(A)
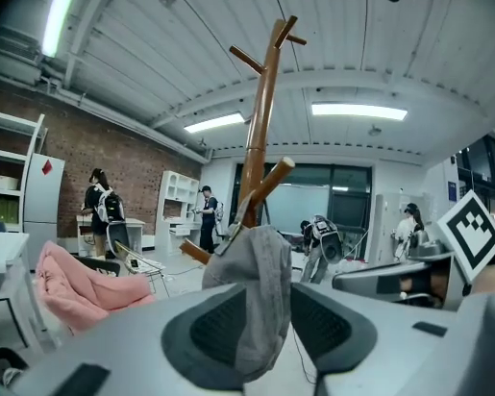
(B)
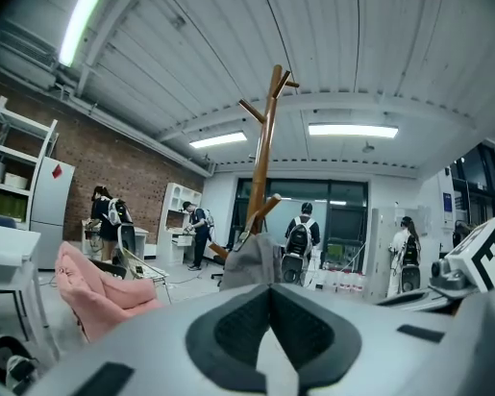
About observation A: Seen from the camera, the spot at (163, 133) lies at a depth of 3.23 m.
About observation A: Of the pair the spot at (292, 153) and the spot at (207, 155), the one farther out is the spot at (207, 155).
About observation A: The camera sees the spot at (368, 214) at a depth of 2.47 m.
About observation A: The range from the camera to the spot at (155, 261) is 2.36 m.
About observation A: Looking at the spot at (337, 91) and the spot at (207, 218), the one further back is the spot at (207, 218).
